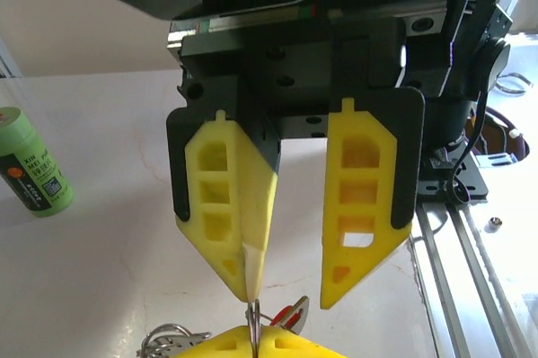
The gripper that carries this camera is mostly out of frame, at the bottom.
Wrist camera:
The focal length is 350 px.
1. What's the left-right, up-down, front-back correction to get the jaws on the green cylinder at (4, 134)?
0.226 m to the left; 0.001 m up; 0.245 m forward
